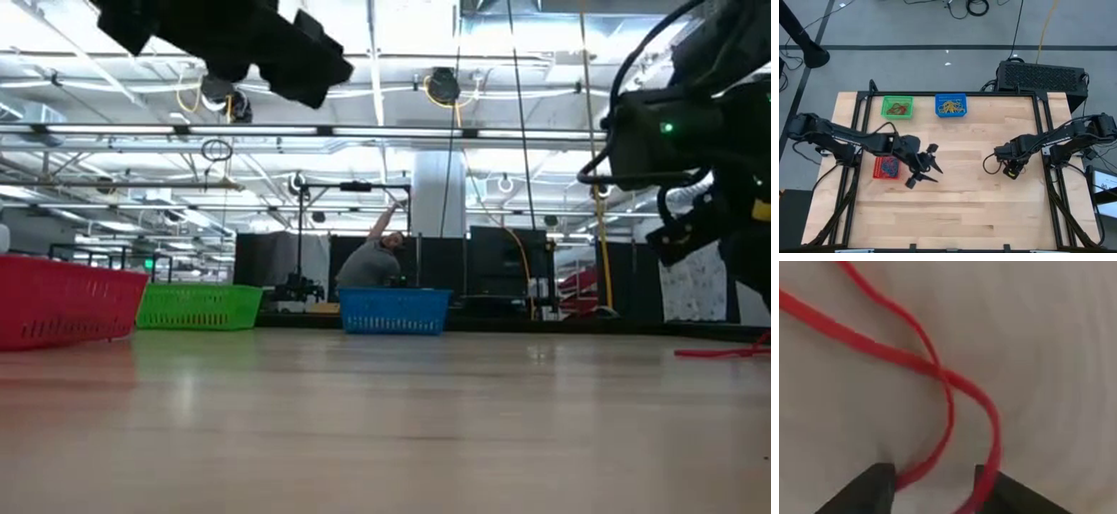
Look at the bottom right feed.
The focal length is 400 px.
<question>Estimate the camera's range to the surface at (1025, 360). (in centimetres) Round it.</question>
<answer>Depth: 10 cm.</answer>
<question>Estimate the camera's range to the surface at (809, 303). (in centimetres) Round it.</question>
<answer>Depth: 8 cm.</answer>
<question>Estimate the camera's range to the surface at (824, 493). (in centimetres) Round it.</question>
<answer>Depth: 10 cm.</answer>
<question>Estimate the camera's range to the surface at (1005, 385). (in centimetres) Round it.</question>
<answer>Depth: 10 cm.</answer>
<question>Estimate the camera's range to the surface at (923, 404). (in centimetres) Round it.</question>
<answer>Depth: 9 cm.</answer>
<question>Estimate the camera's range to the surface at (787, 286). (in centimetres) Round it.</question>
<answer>Depth: 8 cm.</answer>
